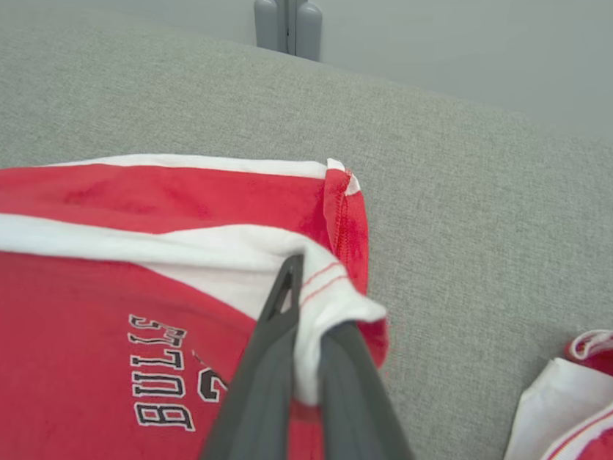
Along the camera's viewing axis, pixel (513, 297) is 22.1 cm out.
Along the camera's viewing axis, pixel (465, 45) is 52.7 cm out.
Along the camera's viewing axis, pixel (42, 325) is 16.8 cm out.
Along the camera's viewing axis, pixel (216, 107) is 27.4 cm out.
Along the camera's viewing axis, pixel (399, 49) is 56.6 cm out.
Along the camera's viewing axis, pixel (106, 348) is 16.7 cm out.
